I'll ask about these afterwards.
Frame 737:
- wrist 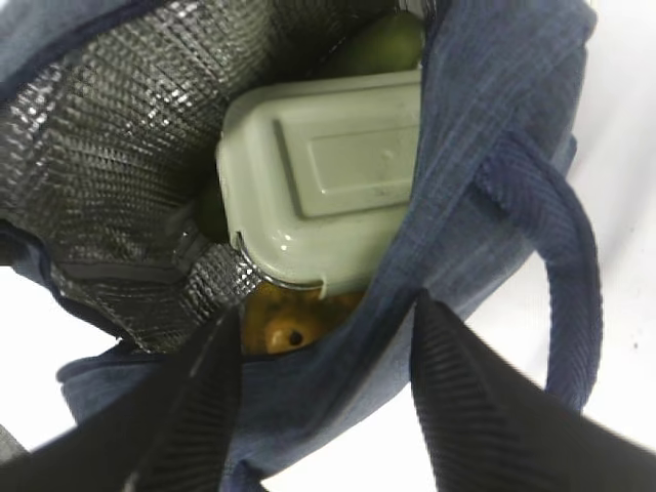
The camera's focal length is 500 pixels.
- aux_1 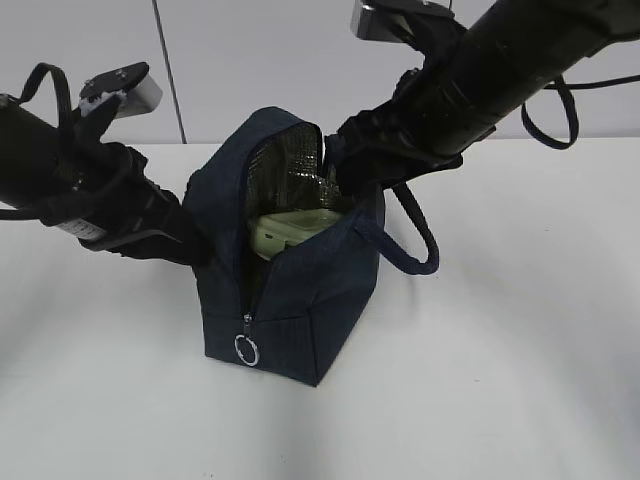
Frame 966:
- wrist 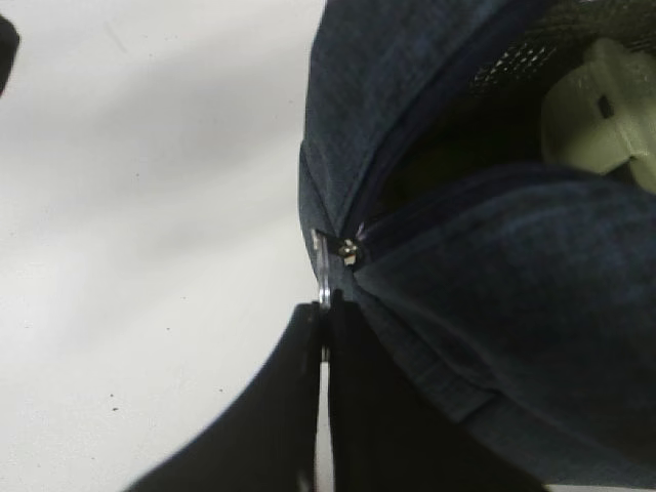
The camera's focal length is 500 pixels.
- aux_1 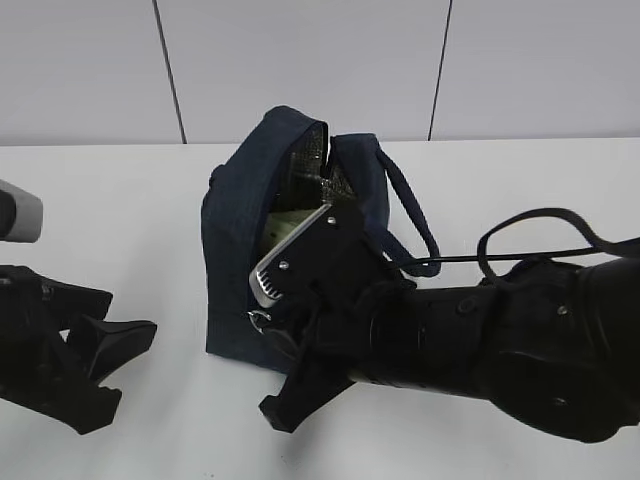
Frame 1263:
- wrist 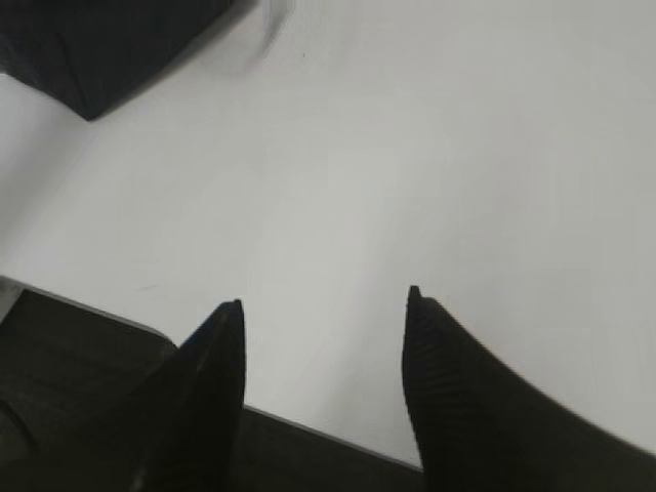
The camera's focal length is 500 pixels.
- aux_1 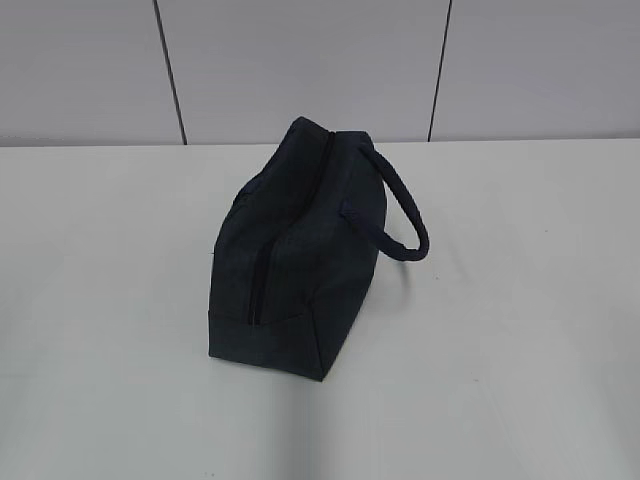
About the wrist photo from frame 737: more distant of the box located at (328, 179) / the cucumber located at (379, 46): the cucumber
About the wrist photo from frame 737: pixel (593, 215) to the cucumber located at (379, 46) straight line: 14.9 cm
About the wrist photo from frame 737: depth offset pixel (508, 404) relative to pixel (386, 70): -18.9 cm
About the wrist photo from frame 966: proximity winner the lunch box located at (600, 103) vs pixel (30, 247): the lunch box located at (600, 103)
